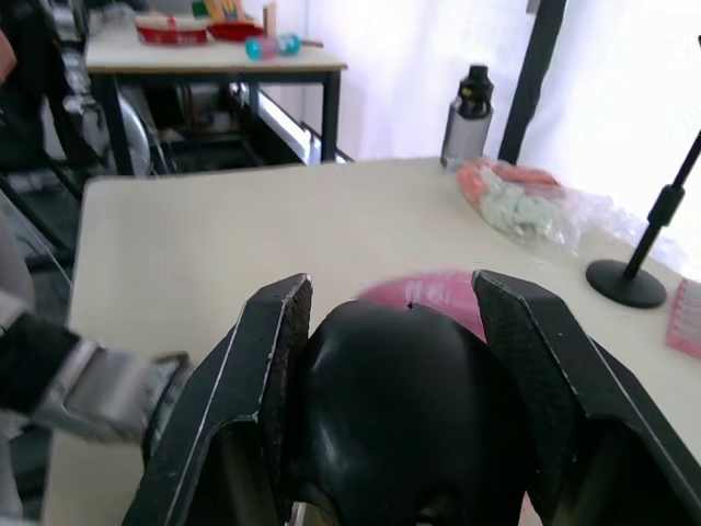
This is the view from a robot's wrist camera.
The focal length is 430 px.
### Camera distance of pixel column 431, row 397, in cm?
Its depth is about 7 cm.

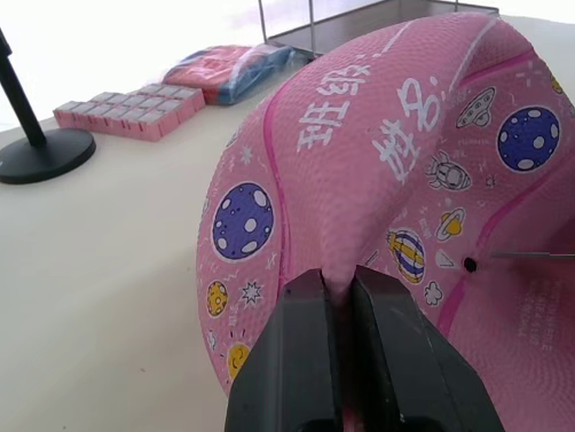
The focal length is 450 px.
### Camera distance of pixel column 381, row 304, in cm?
Its depth is about 8 cm.

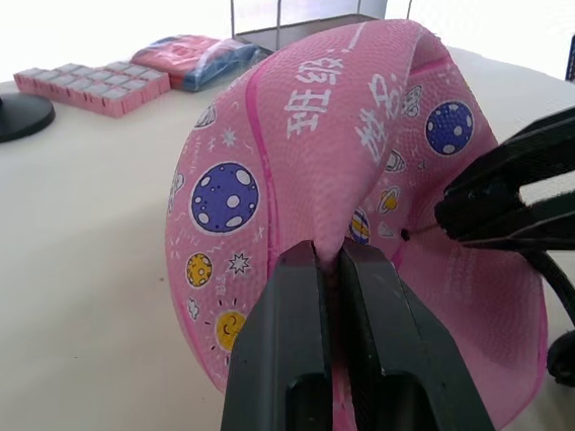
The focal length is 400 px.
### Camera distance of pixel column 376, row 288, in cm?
Its depth is about 7 cm.

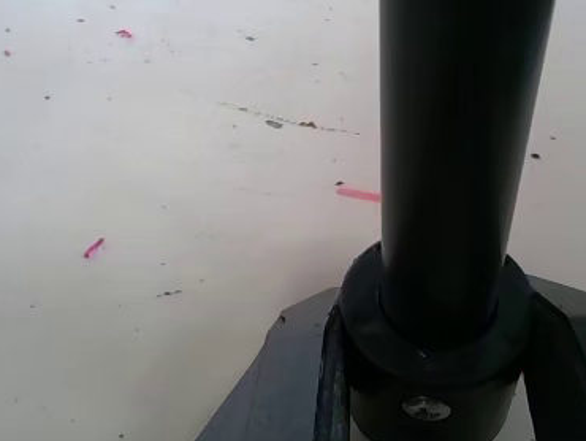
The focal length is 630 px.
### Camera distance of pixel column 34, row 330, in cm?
Its depth is about 11 cm.

